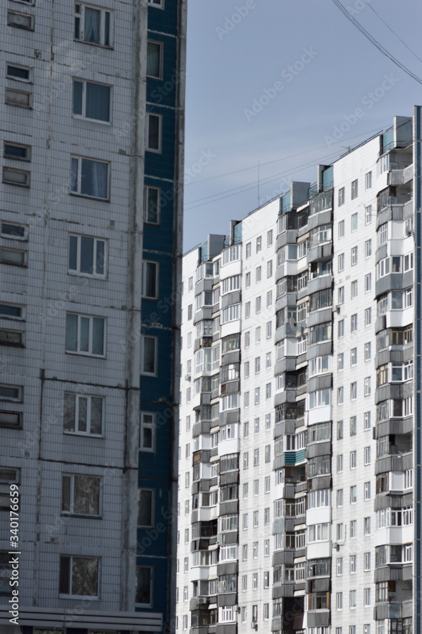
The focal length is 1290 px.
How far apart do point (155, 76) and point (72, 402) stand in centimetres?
1609

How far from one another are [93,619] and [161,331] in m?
13.2

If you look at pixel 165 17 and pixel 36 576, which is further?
pixel 165 17

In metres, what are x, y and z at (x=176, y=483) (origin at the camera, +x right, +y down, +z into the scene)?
(-1.43, 6.80, 52.53)

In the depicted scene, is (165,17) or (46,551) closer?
(46,551)

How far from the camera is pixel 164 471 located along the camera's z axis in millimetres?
52844

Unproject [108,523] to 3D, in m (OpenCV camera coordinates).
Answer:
(-3.91, 7.85, 48.91)

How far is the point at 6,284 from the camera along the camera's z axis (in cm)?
4938

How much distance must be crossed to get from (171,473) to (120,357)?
5505 mm

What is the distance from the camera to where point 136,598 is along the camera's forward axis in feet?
167

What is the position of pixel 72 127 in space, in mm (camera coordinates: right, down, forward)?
(-5662, -7743, 52406)

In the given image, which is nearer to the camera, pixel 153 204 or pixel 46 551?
pixel 46 551

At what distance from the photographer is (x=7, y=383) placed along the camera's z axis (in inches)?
1905

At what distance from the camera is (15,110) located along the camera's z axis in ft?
168

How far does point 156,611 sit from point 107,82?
21.8 metres

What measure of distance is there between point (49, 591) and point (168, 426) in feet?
31.4

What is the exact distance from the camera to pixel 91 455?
4934 centimetres

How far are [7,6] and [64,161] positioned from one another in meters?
6.71

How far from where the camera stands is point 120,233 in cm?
5238

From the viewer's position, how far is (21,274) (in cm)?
4975

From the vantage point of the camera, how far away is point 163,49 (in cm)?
5728
